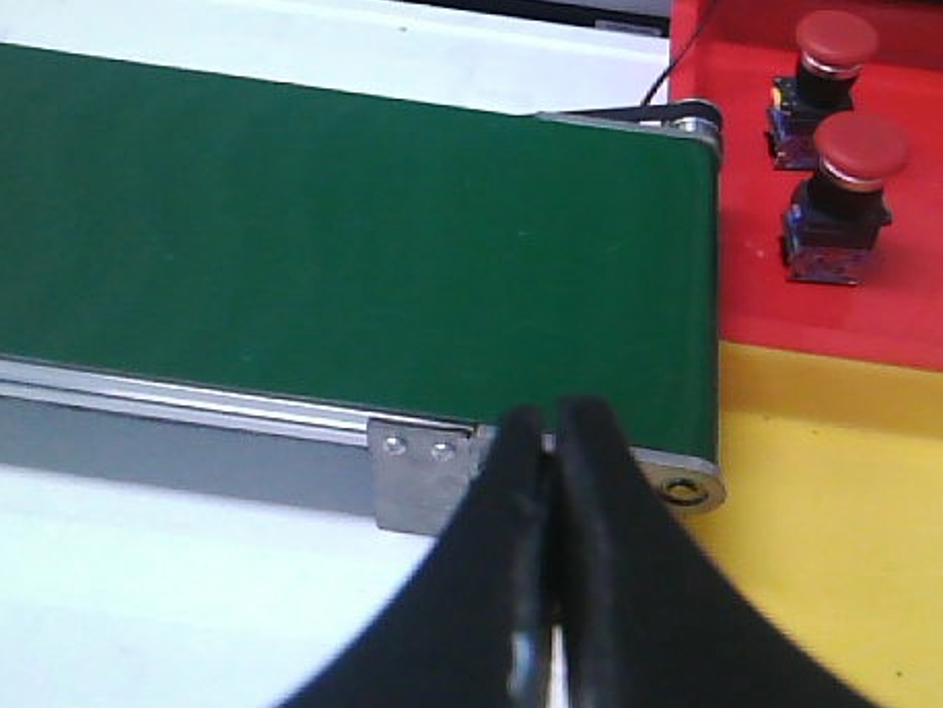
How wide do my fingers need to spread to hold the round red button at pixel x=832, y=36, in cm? roughly 3.7 centimetres
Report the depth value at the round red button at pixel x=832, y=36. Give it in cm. roughly 46.5 centimetres
